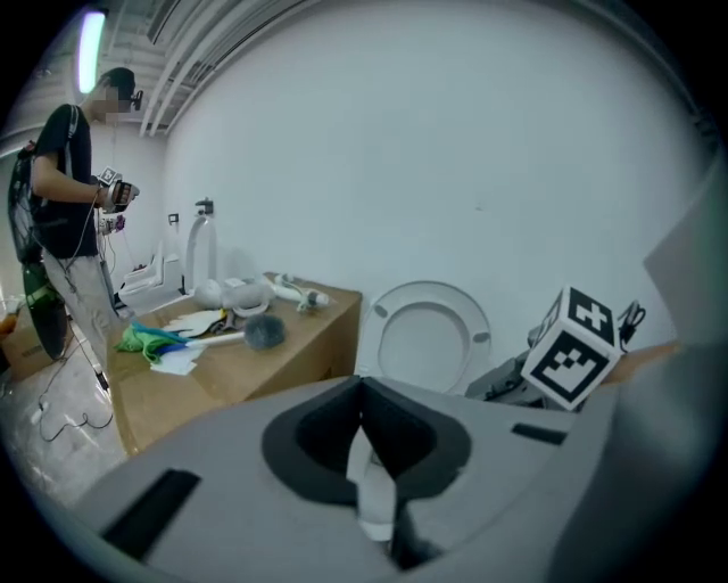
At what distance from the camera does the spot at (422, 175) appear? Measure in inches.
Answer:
20.2 in
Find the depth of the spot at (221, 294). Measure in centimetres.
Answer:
46.3 cm
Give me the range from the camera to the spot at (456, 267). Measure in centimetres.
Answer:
56.1 cm
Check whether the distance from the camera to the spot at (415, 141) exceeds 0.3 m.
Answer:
Yes
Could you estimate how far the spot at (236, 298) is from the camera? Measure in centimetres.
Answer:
46.0 cm
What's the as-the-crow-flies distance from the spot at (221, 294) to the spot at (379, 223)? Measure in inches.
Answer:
23.7 in
